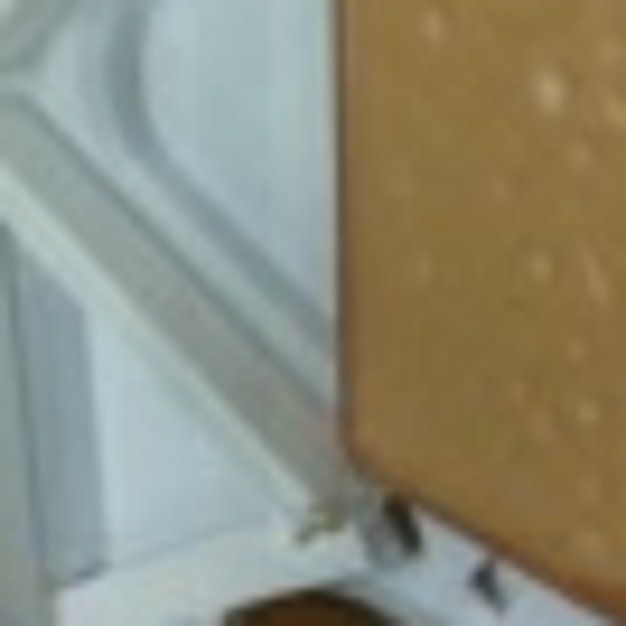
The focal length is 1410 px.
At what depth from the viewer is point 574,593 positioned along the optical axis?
13.0 centimetres

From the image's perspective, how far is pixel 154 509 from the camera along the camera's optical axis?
214 mm

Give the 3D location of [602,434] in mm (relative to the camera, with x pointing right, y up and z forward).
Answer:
(25, -11, 124)

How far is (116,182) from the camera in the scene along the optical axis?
0.187 meters

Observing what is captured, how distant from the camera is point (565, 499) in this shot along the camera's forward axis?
0.425 feet

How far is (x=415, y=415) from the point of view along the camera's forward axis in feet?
0.481

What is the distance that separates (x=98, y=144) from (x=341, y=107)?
54 mm

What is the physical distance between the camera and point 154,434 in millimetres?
209

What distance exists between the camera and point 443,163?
134 mm

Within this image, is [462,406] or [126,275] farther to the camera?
[126,275]

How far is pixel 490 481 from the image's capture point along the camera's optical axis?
0.454 ft

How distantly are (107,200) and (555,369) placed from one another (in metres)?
0.077

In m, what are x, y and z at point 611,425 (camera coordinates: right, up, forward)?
(0.026, -0.010, 0.123)

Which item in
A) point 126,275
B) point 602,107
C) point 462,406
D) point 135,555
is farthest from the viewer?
point 135,555

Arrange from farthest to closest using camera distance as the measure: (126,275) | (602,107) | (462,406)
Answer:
(126,275) → (462,406) → (602,107)

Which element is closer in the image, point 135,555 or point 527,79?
point 527,79

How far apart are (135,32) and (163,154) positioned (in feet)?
0.052

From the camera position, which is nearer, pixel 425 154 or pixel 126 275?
pixel 425 154

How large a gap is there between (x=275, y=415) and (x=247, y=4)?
0.049m

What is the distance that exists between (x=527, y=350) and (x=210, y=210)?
0.064 metres

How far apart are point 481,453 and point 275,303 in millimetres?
44

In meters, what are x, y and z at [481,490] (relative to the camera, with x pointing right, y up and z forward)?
(0.017, -0.018, 0.140)

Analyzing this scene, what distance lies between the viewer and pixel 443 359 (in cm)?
14.1
